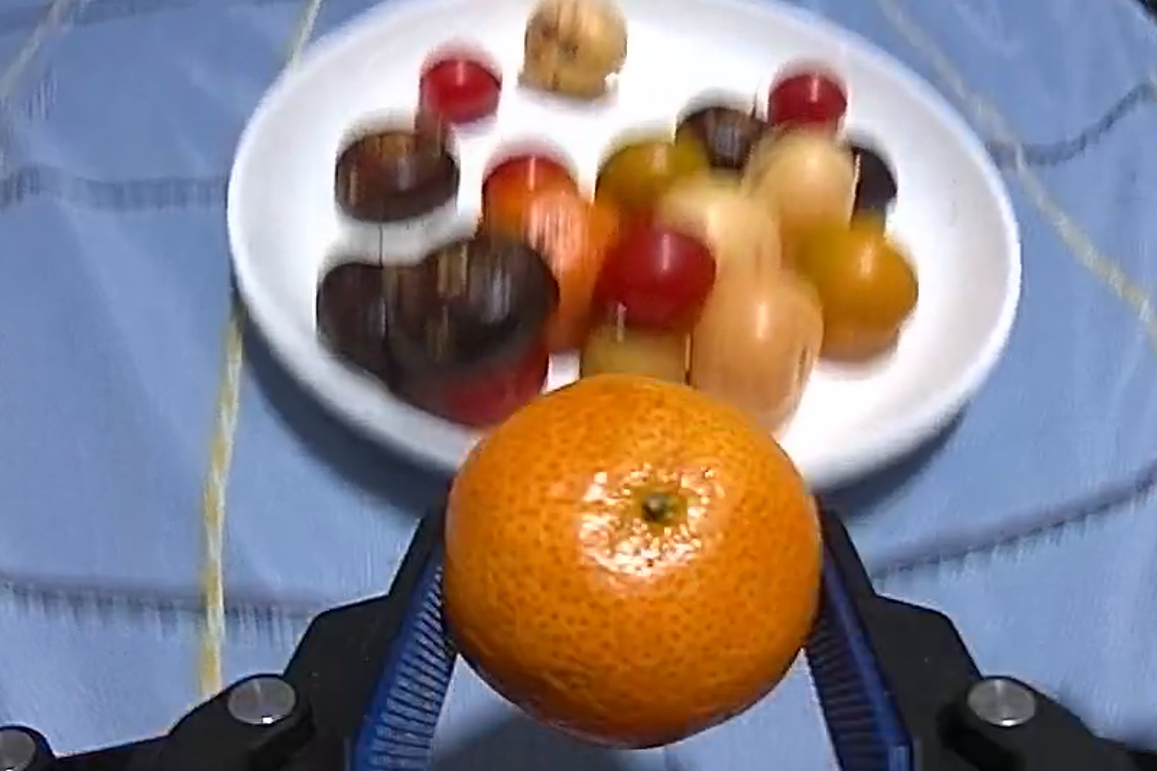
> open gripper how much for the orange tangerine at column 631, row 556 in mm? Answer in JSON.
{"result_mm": 43}
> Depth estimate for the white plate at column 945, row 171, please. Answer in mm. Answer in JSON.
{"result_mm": 309}
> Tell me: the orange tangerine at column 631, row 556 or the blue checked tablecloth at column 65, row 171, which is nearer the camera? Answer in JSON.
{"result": "orange tangerine"}
